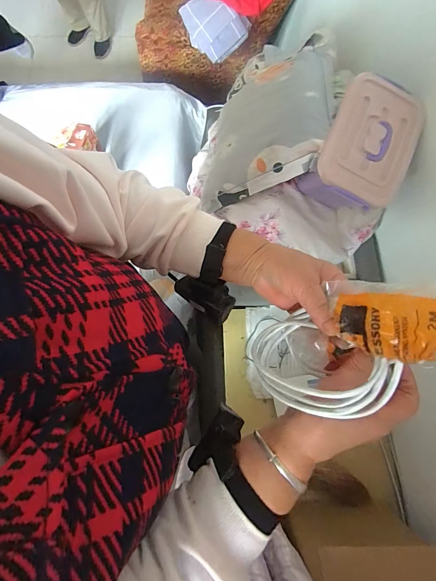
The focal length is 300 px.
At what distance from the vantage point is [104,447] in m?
0.20

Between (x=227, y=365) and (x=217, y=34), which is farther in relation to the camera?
(x=217, y=34)

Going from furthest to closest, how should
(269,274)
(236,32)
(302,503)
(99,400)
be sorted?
1. (236,32)
2. (302,503)
3. (269,274)
4. (99,400)

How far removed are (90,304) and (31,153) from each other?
9.6cm

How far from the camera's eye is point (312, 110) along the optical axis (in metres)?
0.60

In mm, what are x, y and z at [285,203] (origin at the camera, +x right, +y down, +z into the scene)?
(160, -219, 717)

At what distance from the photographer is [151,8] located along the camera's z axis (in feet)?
4.06

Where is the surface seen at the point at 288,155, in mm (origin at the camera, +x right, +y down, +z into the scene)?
(152, -302, 629)

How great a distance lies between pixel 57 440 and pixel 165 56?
1485mm

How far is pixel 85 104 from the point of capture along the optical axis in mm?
1090

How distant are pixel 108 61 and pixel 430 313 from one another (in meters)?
2.00

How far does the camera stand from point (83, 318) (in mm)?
188

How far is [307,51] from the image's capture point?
0.72m

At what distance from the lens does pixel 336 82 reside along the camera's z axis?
2.433ft

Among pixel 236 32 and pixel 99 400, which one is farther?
pixel 236 32

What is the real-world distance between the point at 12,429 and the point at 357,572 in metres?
0.58

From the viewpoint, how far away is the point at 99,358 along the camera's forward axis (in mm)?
201

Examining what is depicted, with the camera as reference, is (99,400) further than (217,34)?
No

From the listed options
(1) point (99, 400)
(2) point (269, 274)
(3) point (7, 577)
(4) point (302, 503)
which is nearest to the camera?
(3) point (7, 577)

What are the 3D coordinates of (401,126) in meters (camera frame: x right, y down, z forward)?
(0.381, -0.350, 0.605)

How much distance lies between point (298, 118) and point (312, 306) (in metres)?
0.52

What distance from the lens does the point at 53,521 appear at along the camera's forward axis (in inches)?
5.88

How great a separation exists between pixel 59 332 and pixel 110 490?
3.91 inches
